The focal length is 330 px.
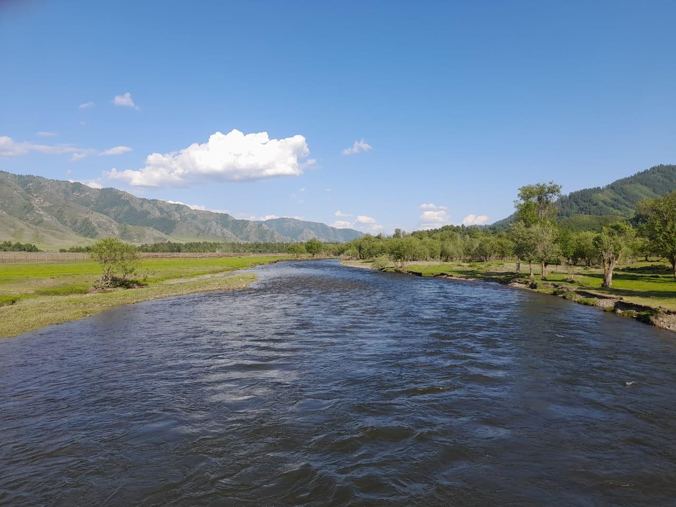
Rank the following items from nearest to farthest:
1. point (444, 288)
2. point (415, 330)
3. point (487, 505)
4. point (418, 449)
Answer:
1. point (487, 505)
2. point (418, 449)
3. point (415, 330)
4. point (444, 288)

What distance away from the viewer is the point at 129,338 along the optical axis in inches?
1226

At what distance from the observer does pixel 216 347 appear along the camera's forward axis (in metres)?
28.7

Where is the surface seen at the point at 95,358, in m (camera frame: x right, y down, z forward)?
(-18.61, 8.06, 25.67)

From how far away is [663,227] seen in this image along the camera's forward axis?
57.7m

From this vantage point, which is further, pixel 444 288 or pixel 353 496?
pixel 444 288

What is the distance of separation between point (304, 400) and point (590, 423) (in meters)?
14.2

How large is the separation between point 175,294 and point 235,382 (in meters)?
46.1

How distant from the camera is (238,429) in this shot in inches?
613

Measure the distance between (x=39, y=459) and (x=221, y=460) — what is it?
7.40 meters

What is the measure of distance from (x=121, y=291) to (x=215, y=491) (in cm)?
5988

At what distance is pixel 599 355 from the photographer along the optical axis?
2619 cm

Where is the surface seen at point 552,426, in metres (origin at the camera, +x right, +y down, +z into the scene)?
(10.22, 8.23, 15.89)

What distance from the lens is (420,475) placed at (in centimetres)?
1267

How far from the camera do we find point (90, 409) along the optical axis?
1766cm

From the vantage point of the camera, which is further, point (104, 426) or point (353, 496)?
point (104, 426)

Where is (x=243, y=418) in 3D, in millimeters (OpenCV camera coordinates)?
(-4675, 8185, 16562)

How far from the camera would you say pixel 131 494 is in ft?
38.0

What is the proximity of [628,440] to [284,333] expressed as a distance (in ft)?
85.1

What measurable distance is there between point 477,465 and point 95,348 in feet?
97.9

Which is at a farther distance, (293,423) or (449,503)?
(293,423)

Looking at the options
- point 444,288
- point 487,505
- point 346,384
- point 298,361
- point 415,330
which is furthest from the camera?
point 444,288

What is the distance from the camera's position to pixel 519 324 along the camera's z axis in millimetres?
37219
